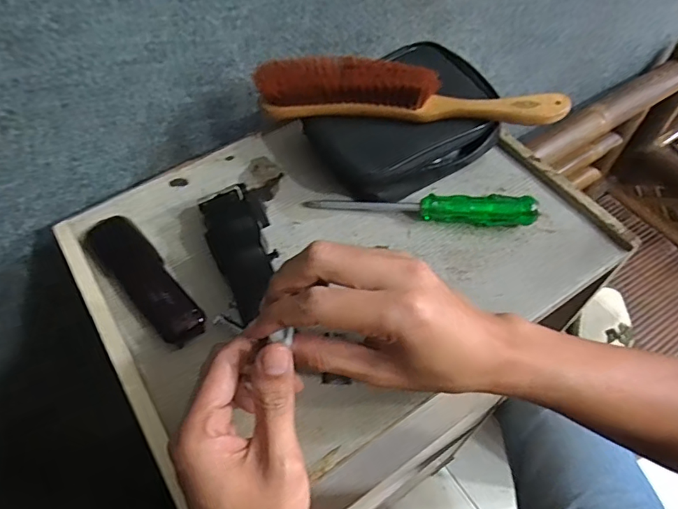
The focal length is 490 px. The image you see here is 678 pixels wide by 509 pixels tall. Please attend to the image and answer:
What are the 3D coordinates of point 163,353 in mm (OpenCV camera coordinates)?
(-133, 75, 368)

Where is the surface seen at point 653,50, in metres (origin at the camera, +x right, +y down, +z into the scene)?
(0.625, -0.406, 0.985)

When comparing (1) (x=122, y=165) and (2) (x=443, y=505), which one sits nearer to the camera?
(1) (x=122, y=165)

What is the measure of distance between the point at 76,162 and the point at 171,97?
0.338ft

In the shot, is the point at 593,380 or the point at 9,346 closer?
the point at 593,380

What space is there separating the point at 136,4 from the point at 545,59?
2.096ft

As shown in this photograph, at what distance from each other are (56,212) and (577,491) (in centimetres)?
65.2

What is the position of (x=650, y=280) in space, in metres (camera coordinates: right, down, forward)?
(0.660, 0.056, 1.044)

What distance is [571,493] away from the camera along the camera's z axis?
587 mm

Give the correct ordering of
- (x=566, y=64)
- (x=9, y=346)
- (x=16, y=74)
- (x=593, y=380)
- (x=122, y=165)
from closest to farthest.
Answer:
(x=593, y=380)
(x=16, y=74)
(x=122, y=165)
(x=9, y=346)
(x=566, y=64)

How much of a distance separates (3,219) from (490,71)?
2.076ft

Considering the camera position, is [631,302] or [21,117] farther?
[631,302]

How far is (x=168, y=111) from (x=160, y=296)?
18.8 cm

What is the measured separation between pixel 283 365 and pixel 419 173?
0.223 metres

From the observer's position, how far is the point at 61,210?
1.506 ft

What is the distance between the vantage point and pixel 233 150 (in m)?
0.479

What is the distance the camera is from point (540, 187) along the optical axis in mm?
444

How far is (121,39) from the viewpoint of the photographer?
392 millimetres

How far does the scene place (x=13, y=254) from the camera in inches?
18.26

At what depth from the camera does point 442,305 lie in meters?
0.270

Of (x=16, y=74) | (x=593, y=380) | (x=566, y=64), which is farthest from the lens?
(x=566, y=64)

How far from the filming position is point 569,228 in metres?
0.418

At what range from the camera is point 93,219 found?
0.430 metres
